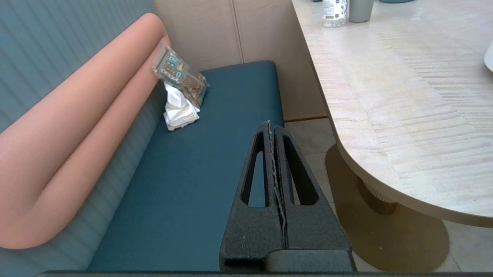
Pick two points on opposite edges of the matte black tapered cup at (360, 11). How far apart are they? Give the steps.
Real size ~ 6.2 cm
Edge pixels: (349, 11), (371, 11)
Size in pixels = 371 - 349 = 22 px
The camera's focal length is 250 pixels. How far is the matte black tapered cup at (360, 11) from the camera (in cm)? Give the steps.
Depth = focal length * real size / size in pixels = 250 * 6.2 / 22 = 70.5 cm
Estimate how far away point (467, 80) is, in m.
0.449
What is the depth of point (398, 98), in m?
0.437
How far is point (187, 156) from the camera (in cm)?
86.7
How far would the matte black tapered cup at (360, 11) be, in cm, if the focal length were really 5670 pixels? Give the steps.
Depth = focal length * real size / size in pixels = 5670 * 6.2 / 22 = 1597.9 cm
